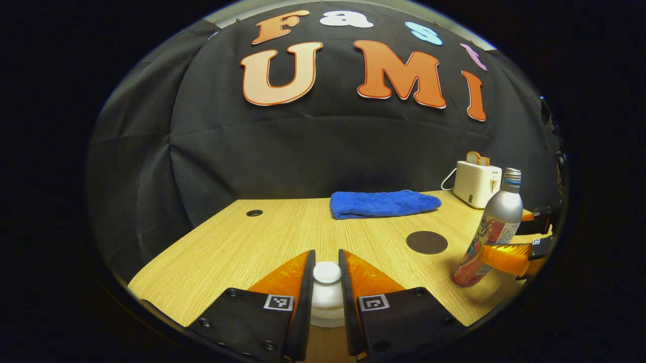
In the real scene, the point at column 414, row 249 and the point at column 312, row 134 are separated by 47.2 cm, point to point.
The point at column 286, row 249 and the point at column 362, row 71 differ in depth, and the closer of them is the point at column 286, row 249.
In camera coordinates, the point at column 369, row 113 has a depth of 46.9 cm.
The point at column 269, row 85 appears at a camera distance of 44.5 cm.
